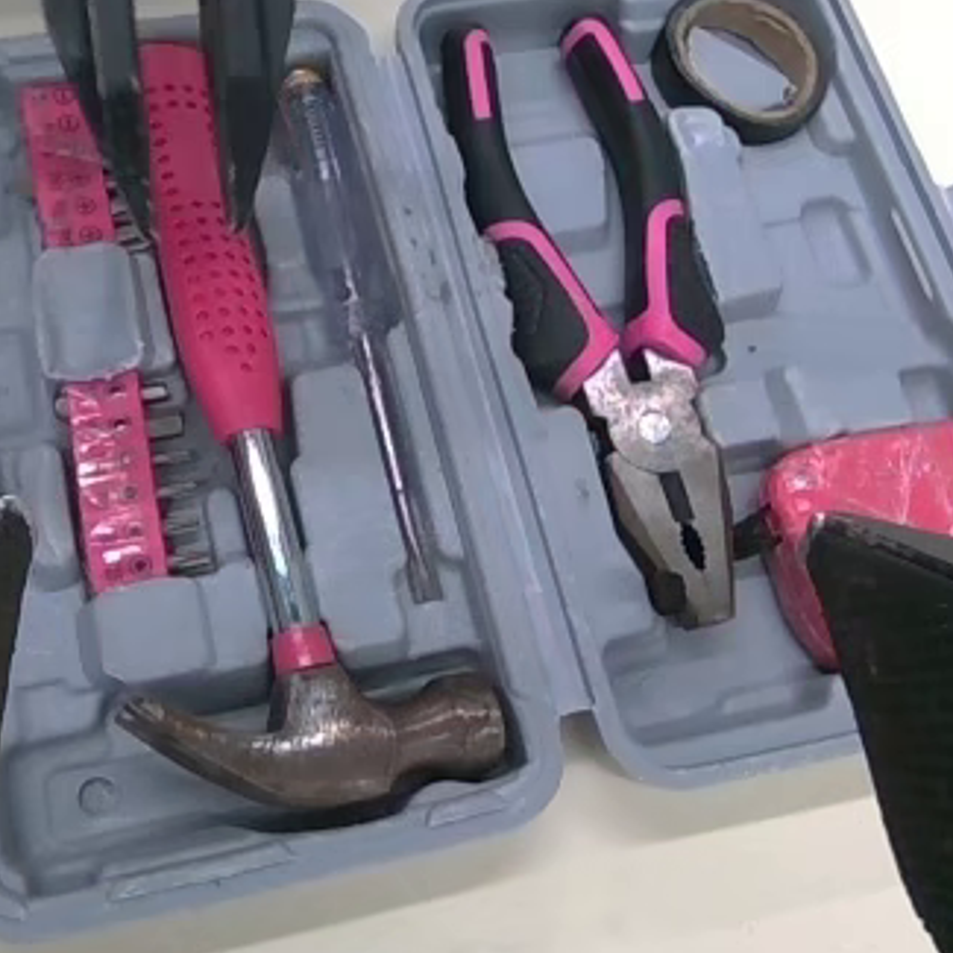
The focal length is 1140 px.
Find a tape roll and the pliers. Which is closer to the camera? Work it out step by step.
Tape roll: at (719, 10), depth ≈ 29.8 cm
Pliers: at (667, 479), depth ≈ 25.1 cm
Depths: 25.1 < 29.8
Closer: pliers
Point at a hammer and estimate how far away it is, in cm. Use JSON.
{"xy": [332, 746], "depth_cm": 22.5}
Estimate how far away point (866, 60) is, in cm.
28.9
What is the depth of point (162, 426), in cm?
24.9
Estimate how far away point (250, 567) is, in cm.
23.8
